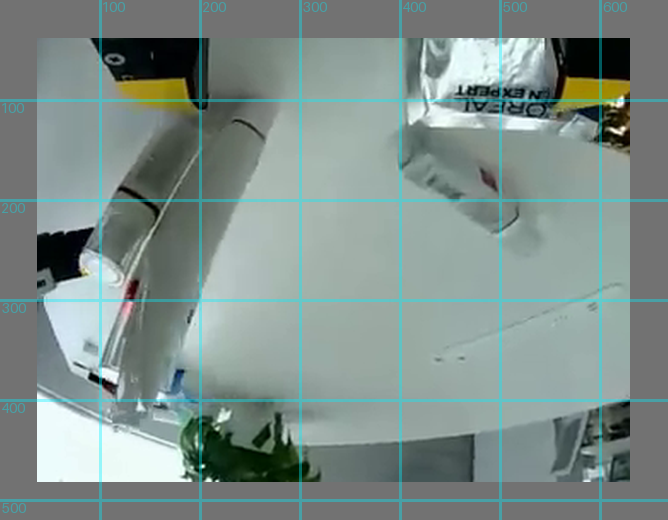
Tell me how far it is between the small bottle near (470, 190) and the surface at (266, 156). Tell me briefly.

13.7cm or so.

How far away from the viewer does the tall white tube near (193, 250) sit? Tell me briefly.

Looks like 13.3cm.

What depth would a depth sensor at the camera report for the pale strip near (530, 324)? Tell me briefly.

Maybe 37.4cm.

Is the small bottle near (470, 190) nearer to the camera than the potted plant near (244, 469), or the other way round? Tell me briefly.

It's the small bottle.

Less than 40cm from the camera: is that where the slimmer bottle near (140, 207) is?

yes

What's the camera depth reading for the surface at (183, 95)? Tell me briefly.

Approximately 9.6cm.

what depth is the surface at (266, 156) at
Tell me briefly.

24.2cm or so.

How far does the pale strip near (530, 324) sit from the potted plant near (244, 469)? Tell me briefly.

That's roughly 71.2cm.

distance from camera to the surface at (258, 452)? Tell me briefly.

Roughly 79.3cm.

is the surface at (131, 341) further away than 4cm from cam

yes

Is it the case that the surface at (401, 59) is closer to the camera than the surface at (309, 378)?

yes

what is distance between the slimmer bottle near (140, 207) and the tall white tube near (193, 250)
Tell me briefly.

About 6.2cm, straight-line.

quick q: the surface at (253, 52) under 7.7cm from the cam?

no

